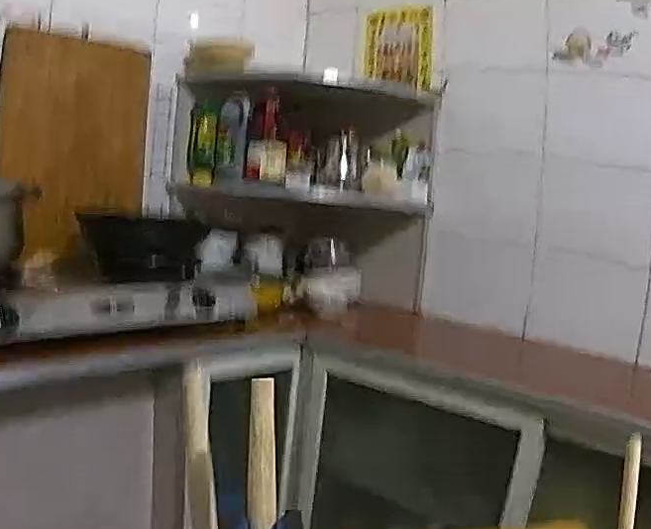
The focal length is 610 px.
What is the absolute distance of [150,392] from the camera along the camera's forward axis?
1.09m

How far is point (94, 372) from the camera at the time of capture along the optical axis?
0.91m

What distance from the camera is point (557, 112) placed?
5.115ft

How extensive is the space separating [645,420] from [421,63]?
1.28 metres

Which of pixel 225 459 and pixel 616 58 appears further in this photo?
pixel 616 58

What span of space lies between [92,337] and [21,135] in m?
0.62

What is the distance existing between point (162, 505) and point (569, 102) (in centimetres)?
141.9

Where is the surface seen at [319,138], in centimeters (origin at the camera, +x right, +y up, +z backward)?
(-1.3, 37.7, -180.2)

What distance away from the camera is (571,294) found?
1536 mm

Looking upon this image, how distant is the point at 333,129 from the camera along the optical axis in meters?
1.83

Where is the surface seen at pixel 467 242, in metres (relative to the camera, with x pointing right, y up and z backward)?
(0.404, 0.072, -1.728)

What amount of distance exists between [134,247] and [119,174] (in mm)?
415

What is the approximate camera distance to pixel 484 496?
107.5cm

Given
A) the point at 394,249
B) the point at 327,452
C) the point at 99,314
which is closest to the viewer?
the point at 99,314

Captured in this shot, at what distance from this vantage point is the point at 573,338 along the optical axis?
1.53 m

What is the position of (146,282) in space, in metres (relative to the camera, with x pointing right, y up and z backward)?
(-0.365, -0.032, -1.220)

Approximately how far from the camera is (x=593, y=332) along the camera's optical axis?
1.49 meters

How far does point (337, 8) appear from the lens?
6.599 ft

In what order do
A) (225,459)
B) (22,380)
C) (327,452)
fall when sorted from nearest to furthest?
(22,380)
(225,459)
(327,452)

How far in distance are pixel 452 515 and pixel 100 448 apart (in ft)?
2.28

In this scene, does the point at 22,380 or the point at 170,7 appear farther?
the point at 170,7

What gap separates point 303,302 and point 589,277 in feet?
2.54

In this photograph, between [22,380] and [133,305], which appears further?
[133,305]
